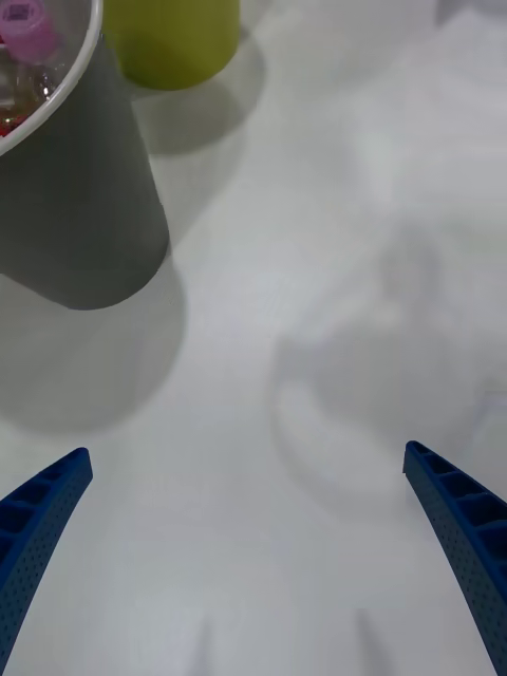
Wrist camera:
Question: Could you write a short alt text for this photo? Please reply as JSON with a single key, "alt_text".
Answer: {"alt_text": "Two blue gripper fingers over a white surface, with a gray container and a yellow-green one near the top left."}

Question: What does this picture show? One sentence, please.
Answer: It shows a white surface seen from above, with a gray container holding some items and a yellow-green container at the upper left, and two blue gripper fingers at the lower edges.

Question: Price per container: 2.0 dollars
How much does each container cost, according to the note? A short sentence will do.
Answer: Each container costs 2.0 dollars.

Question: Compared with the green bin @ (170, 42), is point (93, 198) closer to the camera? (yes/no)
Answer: yes

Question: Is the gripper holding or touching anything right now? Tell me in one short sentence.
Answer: No, the gripper is open and there is nothing between its fingers.

